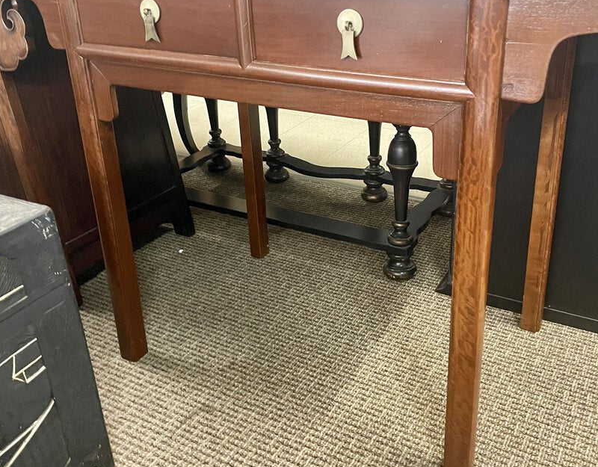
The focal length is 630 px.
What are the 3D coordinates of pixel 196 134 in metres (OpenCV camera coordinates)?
(-0.47, -0.45, 2.90)

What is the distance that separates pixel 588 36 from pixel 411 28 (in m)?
0.54

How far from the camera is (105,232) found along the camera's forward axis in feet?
4.06

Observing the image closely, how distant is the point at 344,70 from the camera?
0.83 metres

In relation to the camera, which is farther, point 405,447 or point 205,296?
point 205,296

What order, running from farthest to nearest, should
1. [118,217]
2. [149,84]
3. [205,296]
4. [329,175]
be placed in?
[329,175]
[205,296]
[118,217]
[149,84]

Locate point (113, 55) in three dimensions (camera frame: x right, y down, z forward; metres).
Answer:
(-0.30, -0.29, 1.03)

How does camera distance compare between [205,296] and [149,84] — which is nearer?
[149,84]

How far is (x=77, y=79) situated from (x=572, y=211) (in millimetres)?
988

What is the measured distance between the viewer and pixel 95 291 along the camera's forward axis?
165 cm

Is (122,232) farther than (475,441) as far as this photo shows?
Yes

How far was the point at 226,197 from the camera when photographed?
2.01m

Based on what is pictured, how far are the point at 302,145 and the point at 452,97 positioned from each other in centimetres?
191

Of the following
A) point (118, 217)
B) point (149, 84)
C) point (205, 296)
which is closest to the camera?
point (149, 84)

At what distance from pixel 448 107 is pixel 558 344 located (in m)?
0.78

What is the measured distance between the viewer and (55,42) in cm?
109

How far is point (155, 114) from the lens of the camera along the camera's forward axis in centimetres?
171

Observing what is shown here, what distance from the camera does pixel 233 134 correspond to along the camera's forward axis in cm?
283

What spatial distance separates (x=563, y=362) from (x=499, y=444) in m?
0.29

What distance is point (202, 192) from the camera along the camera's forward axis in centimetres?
205

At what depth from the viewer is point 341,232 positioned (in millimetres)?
1737

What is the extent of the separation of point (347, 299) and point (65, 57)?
34.1 inches

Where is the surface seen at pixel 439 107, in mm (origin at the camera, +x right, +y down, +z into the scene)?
(180, -160, 796)
